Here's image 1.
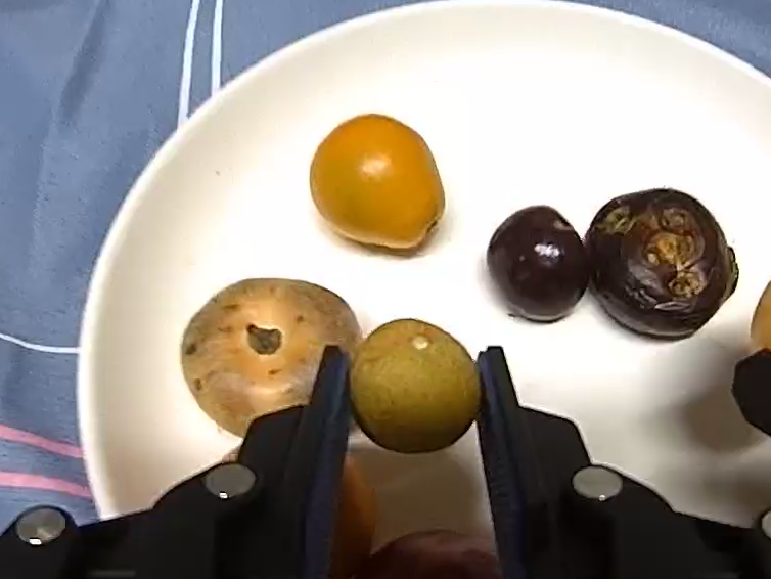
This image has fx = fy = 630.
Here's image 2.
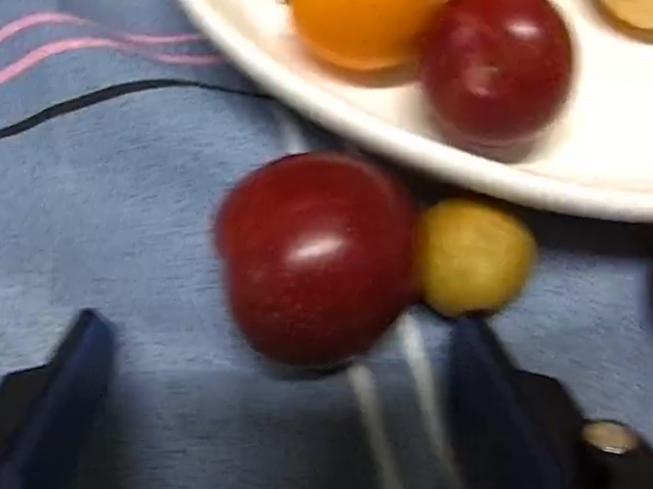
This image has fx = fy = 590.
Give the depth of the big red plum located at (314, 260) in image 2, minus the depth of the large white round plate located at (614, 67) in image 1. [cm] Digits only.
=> -13.1
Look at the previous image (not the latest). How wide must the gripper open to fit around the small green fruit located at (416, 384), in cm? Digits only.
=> 2.3
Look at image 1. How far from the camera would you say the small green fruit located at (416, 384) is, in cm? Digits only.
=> 10.6
